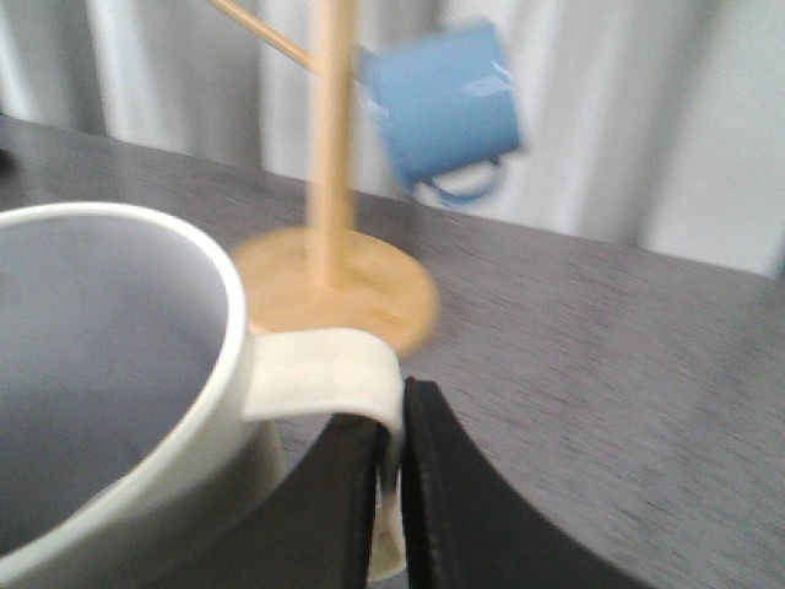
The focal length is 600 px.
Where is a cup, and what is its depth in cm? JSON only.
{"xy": [439, 104], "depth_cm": 28.6}
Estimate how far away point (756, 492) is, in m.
0.294
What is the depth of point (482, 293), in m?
0.400
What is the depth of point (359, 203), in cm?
48.7
